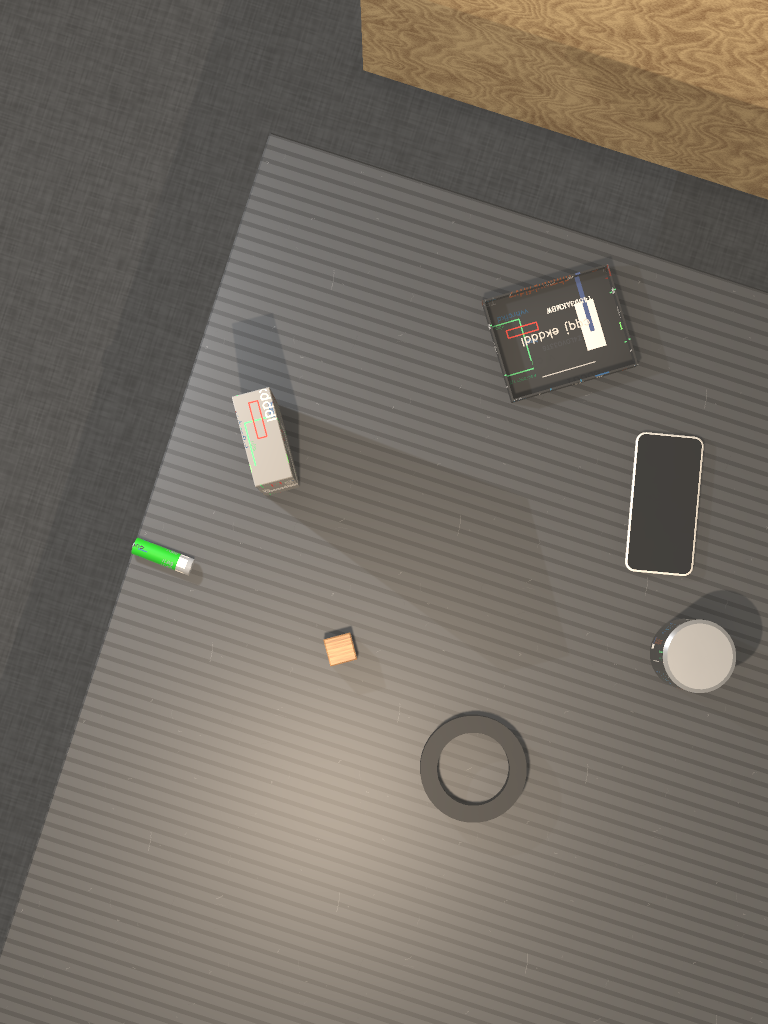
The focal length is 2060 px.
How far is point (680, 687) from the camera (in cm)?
207.5
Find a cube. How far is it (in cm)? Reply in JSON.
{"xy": [340, 649], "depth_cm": 215.4}
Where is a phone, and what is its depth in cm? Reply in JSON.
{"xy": [664, 504], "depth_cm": 218.1}
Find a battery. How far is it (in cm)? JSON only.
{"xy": [162, 556], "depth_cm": 216.9}
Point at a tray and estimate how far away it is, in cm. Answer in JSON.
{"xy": [559, 333], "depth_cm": 219.4}
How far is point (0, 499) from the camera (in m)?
3.132
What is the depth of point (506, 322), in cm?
219.5
